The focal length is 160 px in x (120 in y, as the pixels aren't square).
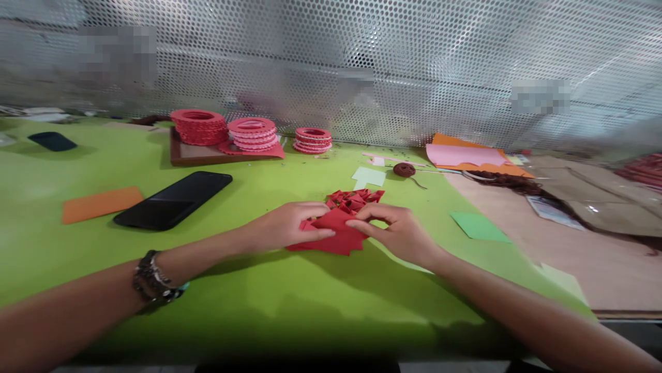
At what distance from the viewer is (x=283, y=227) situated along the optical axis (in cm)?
18.0

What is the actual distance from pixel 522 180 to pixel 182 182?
0.89m

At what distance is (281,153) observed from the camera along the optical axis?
1.515ft

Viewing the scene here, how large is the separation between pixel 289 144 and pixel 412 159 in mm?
439

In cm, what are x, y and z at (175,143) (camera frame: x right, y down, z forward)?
(-37.5, -13.9, 41.0)

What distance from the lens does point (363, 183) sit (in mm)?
400

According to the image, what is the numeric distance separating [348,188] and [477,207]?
300 mm

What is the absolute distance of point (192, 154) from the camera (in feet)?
1.30

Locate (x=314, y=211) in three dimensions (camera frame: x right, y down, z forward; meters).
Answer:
(-0.014, 0.041, 0.194)

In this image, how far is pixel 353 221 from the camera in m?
0.19

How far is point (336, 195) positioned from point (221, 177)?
0.24m

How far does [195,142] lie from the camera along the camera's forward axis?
42.7cm

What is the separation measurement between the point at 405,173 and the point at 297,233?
35.0cm

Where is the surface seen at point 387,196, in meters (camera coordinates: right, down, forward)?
(0.136, 0.031, 0.363)

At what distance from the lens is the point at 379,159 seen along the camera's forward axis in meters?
0.53

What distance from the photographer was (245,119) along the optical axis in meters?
0.45

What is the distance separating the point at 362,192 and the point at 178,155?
44.5cm

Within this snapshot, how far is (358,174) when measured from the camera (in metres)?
0.43
